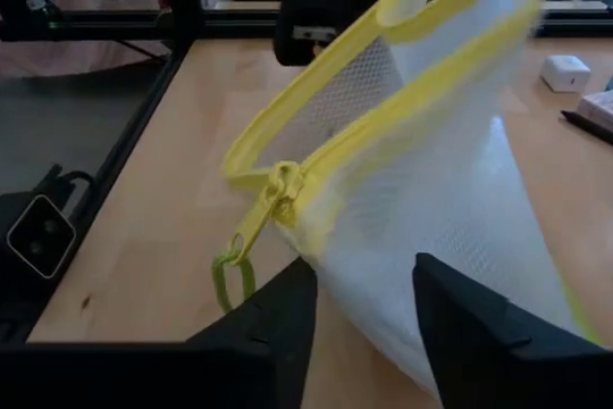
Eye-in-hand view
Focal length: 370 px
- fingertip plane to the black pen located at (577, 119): 12.1 in
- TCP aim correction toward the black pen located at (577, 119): right 10.2 in, then up 0.1 in
